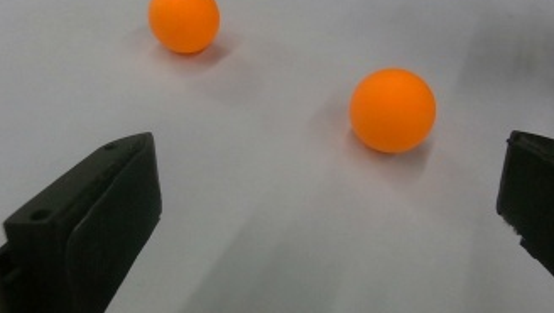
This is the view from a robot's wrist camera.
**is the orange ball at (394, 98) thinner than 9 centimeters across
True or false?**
true

